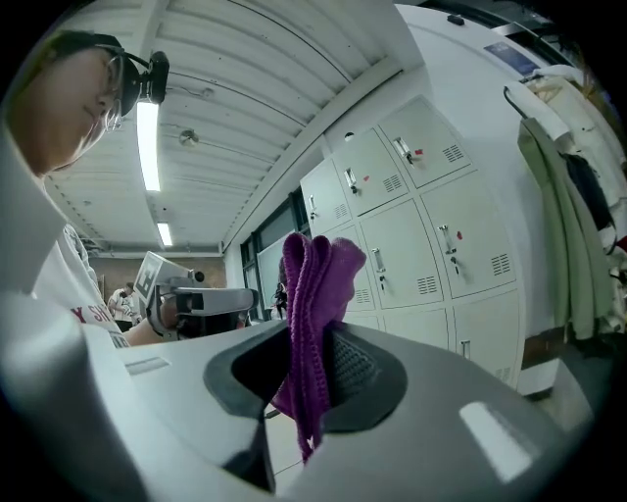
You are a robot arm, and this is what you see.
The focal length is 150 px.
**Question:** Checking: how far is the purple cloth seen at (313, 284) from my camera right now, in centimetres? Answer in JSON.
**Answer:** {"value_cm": 9.4}

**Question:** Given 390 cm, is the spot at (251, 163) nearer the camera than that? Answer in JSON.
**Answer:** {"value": true}

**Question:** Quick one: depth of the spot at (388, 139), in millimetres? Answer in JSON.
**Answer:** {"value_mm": 582}

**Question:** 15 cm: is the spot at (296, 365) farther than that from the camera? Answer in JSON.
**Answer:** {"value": false}

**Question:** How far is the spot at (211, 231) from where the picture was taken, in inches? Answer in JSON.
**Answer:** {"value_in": 142.3}

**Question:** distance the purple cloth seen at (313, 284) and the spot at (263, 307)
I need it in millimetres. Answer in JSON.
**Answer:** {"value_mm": 3628}

